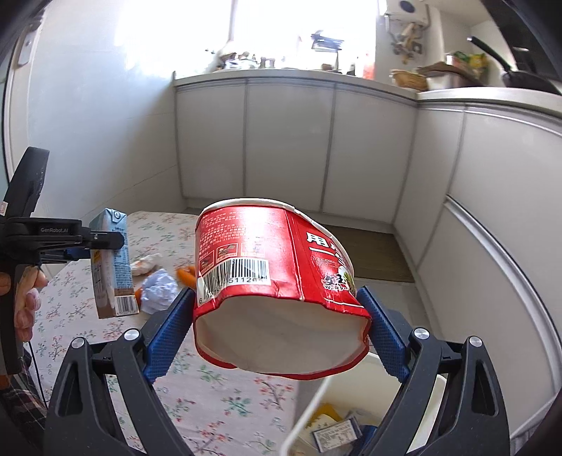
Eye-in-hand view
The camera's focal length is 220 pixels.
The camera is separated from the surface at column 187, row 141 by 102 cm.
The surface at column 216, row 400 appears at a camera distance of 21 cm.
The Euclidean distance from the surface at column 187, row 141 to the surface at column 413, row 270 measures 128 cm.
